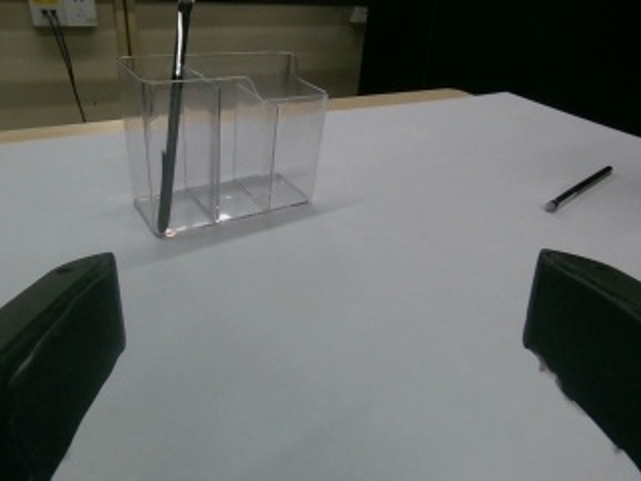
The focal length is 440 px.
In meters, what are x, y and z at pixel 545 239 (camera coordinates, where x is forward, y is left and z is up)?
(0.345, -0.170, 0.001)

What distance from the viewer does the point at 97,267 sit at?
0.247ft

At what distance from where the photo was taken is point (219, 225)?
0.977 feet

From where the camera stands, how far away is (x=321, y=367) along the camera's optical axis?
0.691 ft

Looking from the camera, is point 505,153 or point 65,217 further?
point 505,153

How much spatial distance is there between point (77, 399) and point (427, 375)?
18.0 centimetres

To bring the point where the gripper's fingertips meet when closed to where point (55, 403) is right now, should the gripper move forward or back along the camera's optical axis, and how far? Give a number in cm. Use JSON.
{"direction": "back", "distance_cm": 5.2}

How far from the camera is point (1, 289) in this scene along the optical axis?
0.217 meters

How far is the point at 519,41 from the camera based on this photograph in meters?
1.229

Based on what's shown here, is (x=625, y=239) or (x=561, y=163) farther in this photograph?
(x=561, y=163)

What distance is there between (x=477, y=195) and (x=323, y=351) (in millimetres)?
241

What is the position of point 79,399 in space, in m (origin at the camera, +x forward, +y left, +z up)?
(0.067, 0.039, -0.026)

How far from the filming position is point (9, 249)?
0.804 ft

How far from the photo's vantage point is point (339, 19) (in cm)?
176.7

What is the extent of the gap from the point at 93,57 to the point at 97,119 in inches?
7.70

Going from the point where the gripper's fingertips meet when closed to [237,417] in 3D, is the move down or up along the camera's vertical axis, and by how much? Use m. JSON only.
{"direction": "down", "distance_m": 0.069}

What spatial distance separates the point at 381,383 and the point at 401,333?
0.038m

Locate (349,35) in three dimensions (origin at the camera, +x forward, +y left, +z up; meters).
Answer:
(1.839, -0.119, 0.866)

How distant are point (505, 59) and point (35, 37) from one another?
133.7 centimetres

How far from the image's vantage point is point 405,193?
380 millimetres

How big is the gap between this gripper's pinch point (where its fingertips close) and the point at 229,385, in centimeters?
10.8

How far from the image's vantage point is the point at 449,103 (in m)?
0.636

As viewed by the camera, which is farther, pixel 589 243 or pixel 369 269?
pixel 589 243

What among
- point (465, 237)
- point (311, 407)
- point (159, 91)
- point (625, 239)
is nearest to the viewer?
point (311, 407)

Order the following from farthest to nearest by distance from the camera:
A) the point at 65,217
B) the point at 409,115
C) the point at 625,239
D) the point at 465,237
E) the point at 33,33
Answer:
the point at 33,33 → the point at 409,115 → the point at 625,239 → the point at 465,237 → the point at 65,217

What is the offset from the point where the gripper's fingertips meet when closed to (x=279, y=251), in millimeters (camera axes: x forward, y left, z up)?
(171, 27, -1)

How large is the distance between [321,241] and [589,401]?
23.1 cm
